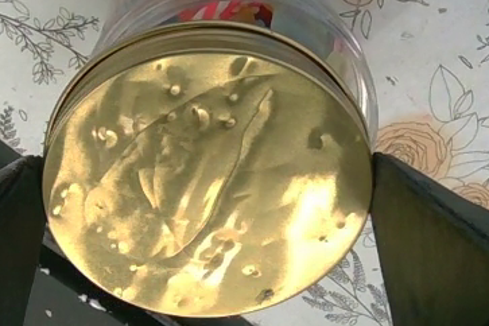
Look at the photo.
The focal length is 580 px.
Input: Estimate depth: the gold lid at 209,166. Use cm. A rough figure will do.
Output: The gold lid at 209,166 sits about 13 centimetres away.
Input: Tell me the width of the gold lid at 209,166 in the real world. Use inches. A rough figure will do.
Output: Just about 3 inches.
